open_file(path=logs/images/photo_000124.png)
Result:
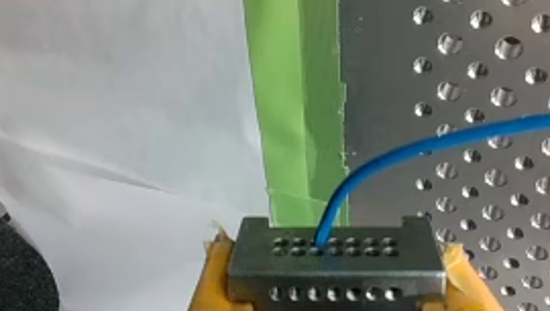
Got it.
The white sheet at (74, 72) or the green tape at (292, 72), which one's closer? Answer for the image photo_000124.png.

the green tape

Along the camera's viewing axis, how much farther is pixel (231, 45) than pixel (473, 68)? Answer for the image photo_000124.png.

roughly 4.5 centimeters

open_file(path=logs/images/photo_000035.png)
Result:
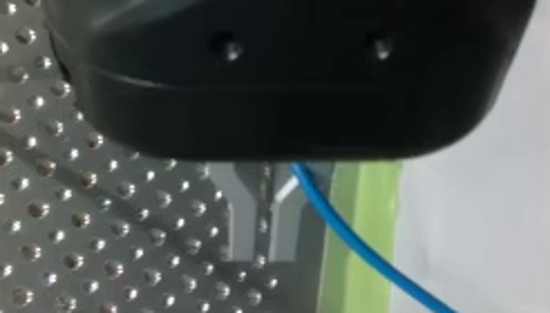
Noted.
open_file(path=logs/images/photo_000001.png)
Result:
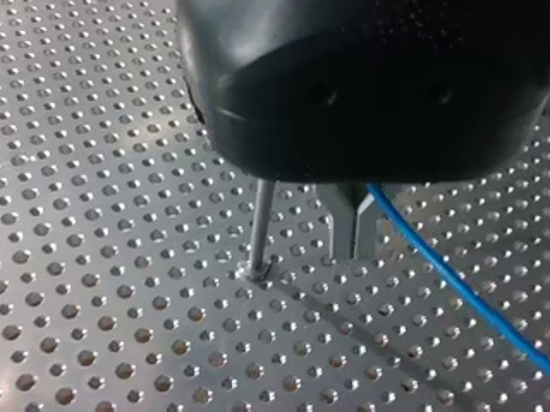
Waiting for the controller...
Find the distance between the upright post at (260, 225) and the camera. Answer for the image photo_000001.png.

roughly 27.2 centimeters

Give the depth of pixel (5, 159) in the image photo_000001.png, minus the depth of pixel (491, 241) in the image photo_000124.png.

6.4 centimeters

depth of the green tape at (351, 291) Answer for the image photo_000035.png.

roughly 39.3 centimeters

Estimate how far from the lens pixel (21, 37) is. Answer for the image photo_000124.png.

roughly 34.5 centimeters

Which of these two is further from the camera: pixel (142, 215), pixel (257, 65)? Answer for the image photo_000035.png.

pixel (142, 215)

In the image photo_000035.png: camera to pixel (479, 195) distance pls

roughly 48.1 centimeters

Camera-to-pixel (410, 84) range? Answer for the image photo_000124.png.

roughly 23.8 centimeters

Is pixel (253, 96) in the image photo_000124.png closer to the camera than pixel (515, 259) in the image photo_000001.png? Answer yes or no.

yes

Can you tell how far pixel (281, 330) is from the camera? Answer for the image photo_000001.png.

roughly 28.5 centimeters

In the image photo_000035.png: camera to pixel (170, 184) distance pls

roughly 34.2 centimeters

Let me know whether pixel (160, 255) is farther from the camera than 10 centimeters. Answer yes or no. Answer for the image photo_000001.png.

yes

